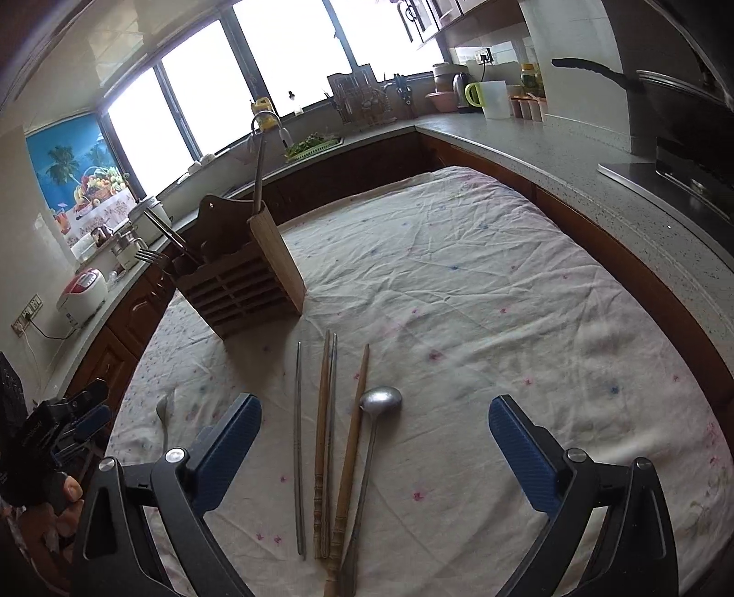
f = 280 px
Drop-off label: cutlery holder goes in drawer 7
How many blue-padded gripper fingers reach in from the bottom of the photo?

There are two blue-padded gripper fingers.

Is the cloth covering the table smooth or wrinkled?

It is wrinkled

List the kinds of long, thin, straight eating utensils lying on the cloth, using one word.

Chopsticks

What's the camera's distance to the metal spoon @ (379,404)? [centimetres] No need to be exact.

23

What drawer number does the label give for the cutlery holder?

Drawer 7

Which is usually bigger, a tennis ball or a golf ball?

A tennis ball

